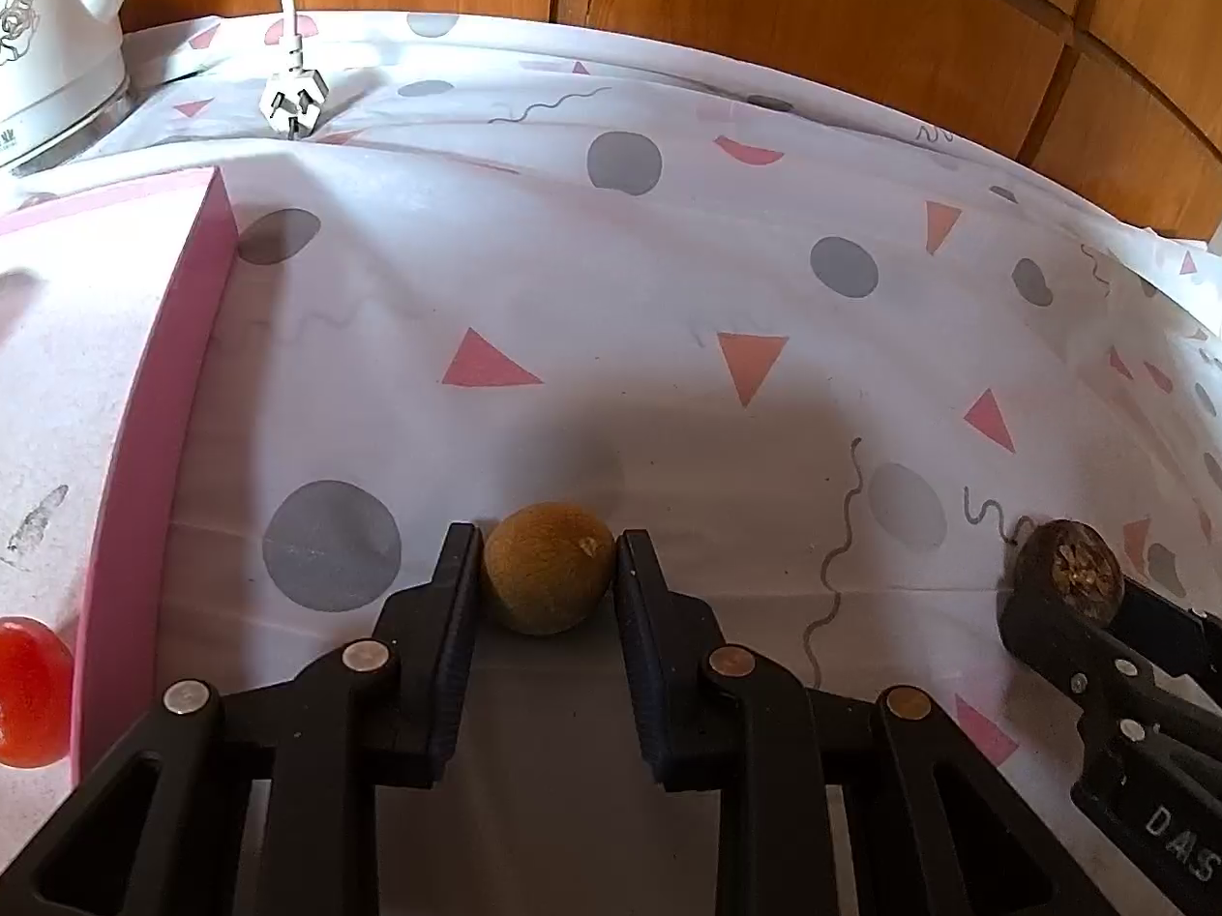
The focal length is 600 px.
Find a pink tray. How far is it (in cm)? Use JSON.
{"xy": [149, 451], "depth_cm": 10.1}
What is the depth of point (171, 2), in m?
0.294
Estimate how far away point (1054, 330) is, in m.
0.218
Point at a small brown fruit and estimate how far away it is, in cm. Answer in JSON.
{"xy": [548, 567], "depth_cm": 10.2}
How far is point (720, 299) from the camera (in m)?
0.193
